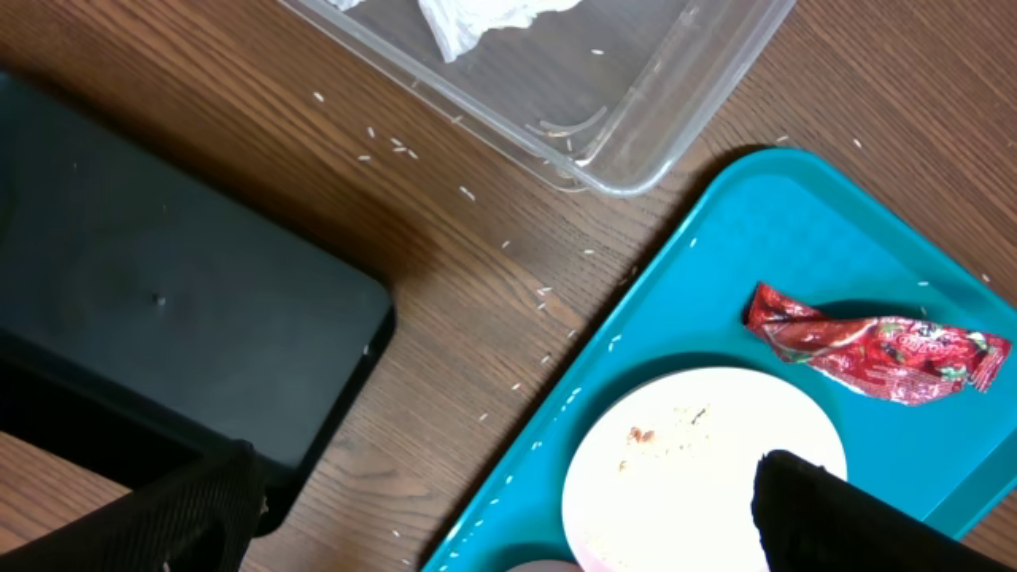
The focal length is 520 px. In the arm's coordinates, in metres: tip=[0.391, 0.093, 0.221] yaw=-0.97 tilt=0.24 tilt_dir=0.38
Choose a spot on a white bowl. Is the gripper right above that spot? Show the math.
White bowl: at (672, 450)
Going straight down, the gripper lands at: (489, 260)
Gap right in the picture ≈ 0.121 m
Gap up in the picture ≈ -0.124 m
Picture right, in the arm's axes = (cos(yaw), sin(yaw)) = (cos(-0.97), sin(-0.97)) = (0.565, -0.825)
Picture up, in the arm's axes = (-sin(yaw), cos(yaw)) = (0.825, 0.565)
Move = gap right * picture right + gap up * picture up = 0.121 * (0.565, -0.825) + (-0.124) * (0.825, 0.565) = (-0.034, -0.170) m
New position = tip + move = (0.391, 0.093) + (-0.034, -0.170) = (0.357, -0.077) m
Length of the move = sqrt((-0.034)^2 + (-0.170)^2) = 0.173 m
Lined up (within 0.02 m)? 0.173 >= 0.02, so no
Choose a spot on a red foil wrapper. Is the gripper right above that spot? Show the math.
Red foil wrapper: at (906, 359)
Going straight down, the gripper lands at: (489, 260)
Gap right in the picture ≈ 0.246 m
Gap up in the picture ≈ -0.053 m
Picture right, in the arm's axes = (cos(yaw), sin(yaw)) = (cos(-0.97), sin(-0.97)) = (0.565, -0.825)
Picture up, in the arm's axes = (-sin(yaw), cos(yaw)) = (0.825, 0.565)
Move = gap right * picture right + gap up * picture up = 0.246 * (0.565, -0.825) + (-0.053) * (0.825, 0.565) = (0.095, -0.233) m
New position = tip + move = (0.391, 0.093) + (0.095, -0.233) = (0.486, -0.140) m
Length of the move = sqrt(0.095^2 + (-0.233)^2) = 0.252 m
Lined up (within 0.02 m)? 0.252 >= 0.02, so no
